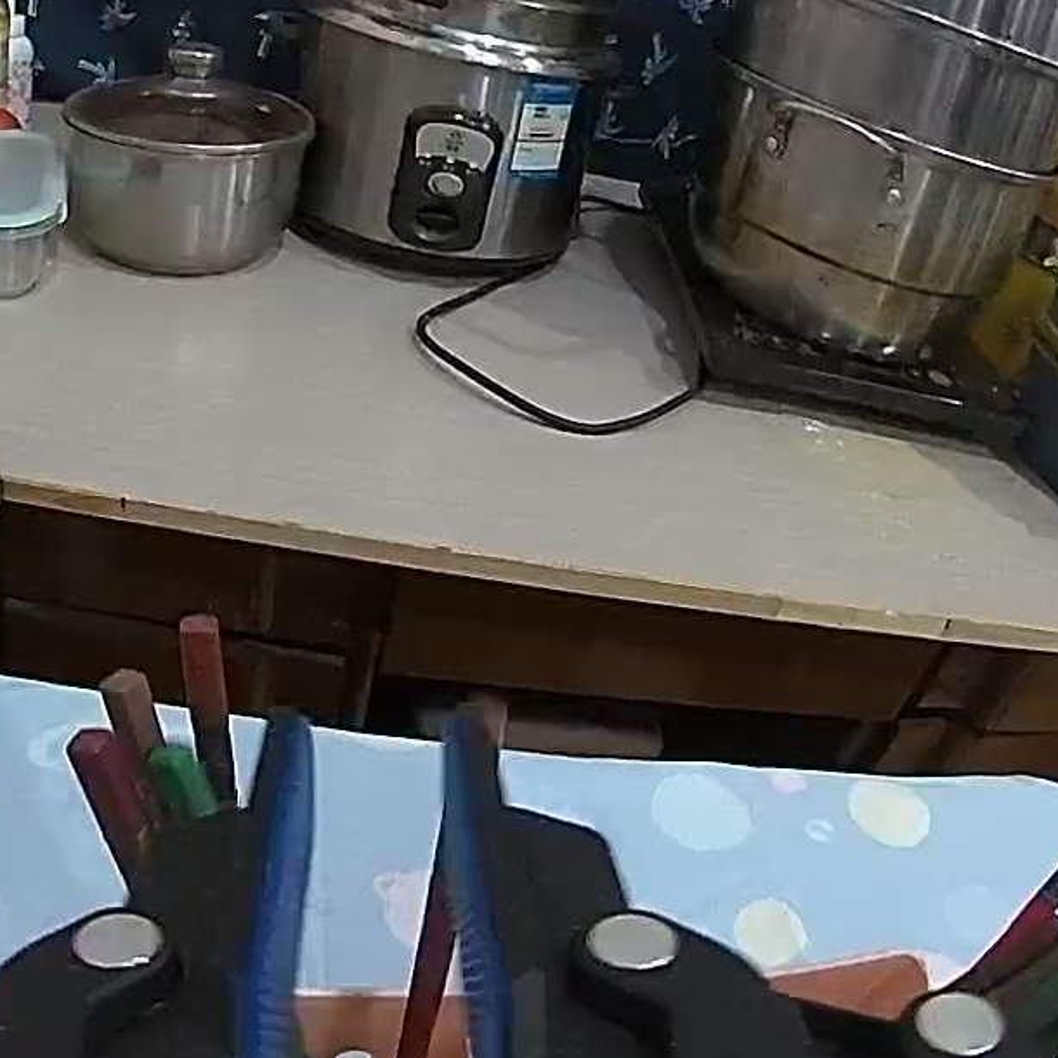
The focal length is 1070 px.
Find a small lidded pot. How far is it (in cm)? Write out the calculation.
Pixel: (184, 167)
Edge pixels: (66, 161), (304, 161)
Apparent span = 304 - 66 = 238 px
Physical span ≈ 17.4 cm
Depth = focal length · physical span / apparent span = 1070 · 17.4 / 238 = 78.2 cm
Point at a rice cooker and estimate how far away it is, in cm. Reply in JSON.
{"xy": [462, 97], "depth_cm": 73.2}
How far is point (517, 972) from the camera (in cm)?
7.6
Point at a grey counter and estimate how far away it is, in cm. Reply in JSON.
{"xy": [306, 392], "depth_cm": 66.1}
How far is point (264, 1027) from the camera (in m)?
0.072
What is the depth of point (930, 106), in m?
0.612
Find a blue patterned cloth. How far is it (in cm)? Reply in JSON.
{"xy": [809, 861], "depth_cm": 44.4}
